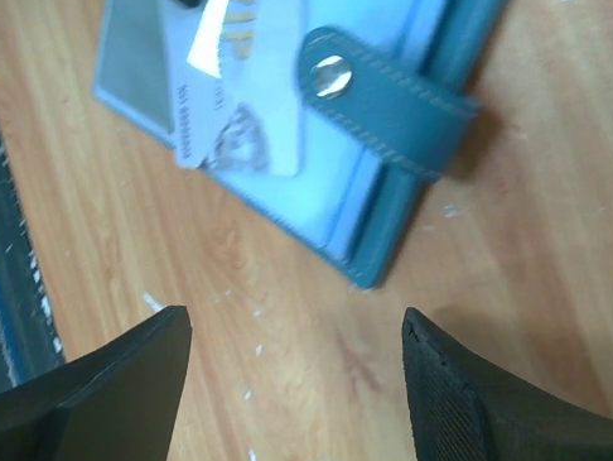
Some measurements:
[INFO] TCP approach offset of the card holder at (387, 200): 25 millimeters
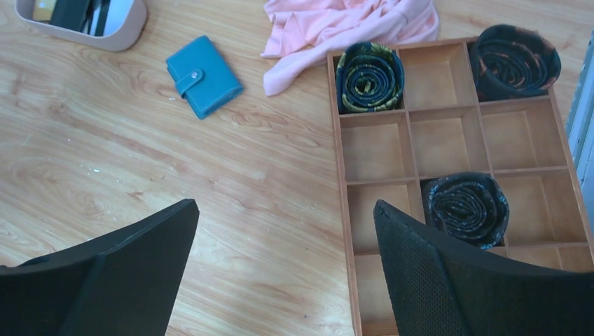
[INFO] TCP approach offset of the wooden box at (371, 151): 194 millimeters
